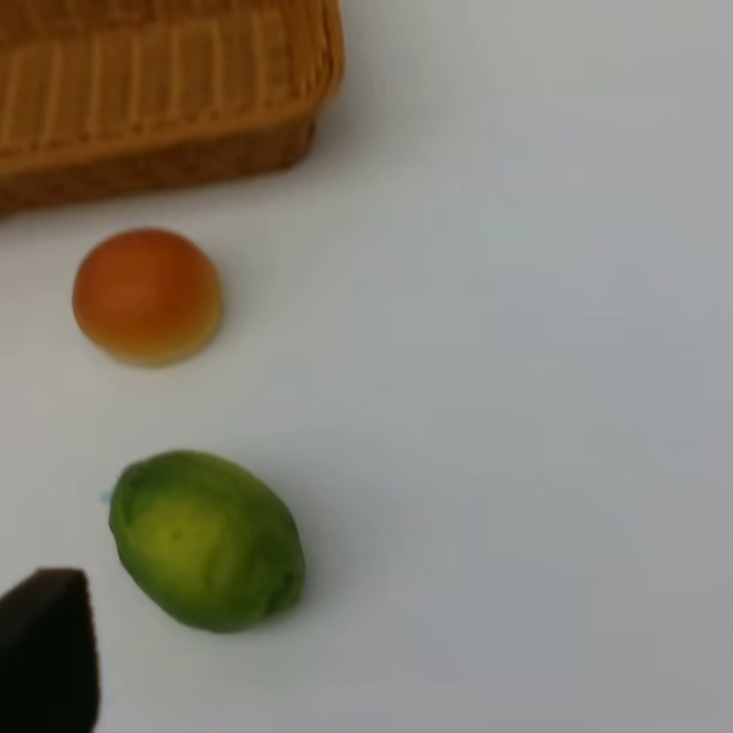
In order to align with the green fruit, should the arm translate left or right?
left
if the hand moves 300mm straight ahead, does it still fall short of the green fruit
no
